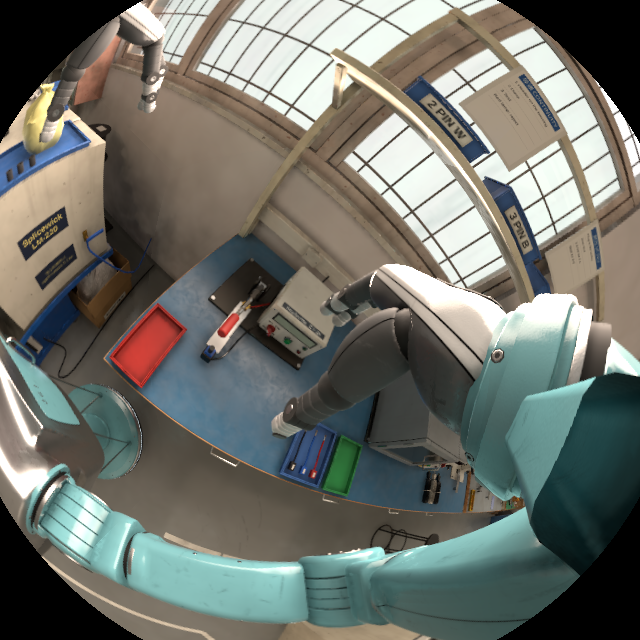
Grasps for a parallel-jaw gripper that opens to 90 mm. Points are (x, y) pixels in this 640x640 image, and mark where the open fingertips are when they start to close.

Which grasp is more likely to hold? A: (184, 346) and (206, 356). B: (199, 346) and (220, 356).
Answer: B

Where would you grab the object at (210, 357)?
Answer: [[200, 345], [217, 359]]

